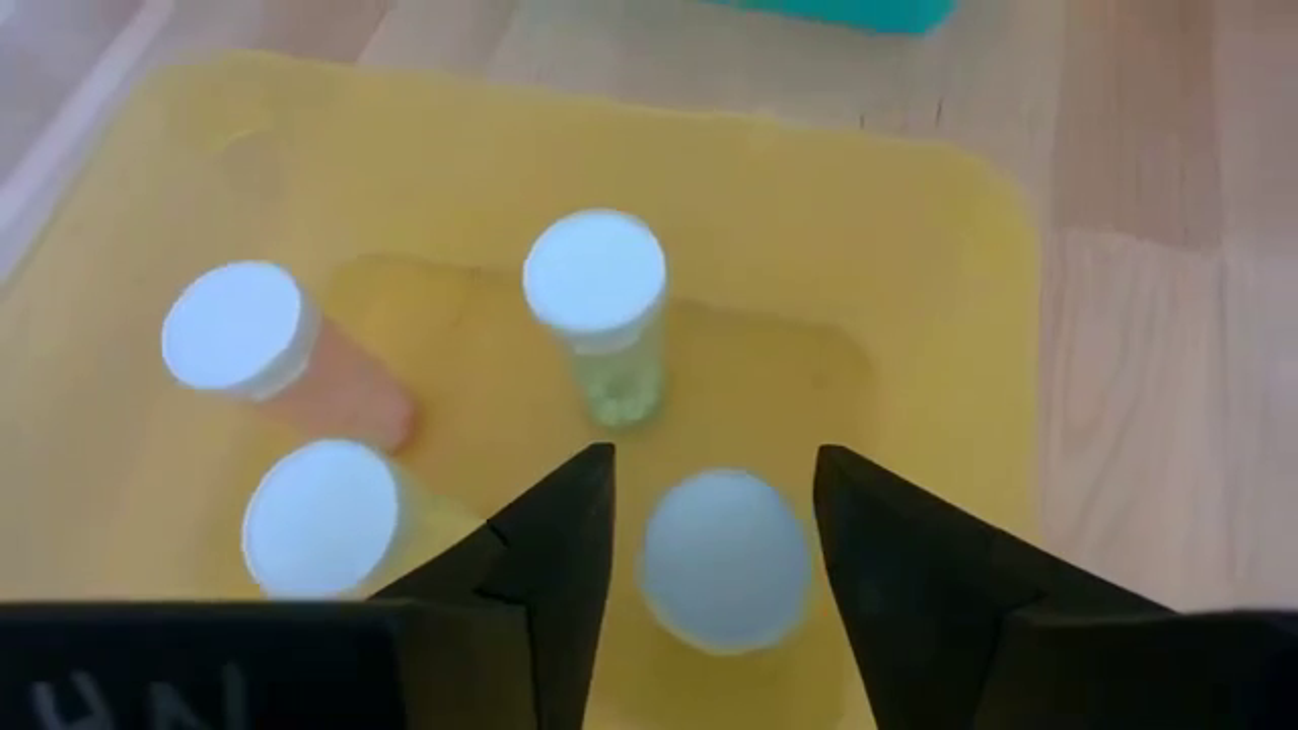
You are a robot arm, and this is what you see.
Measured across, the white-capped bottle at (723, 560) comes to 2.4 cm.
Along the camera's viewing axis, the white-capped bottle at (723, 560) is 9.4 cm out.
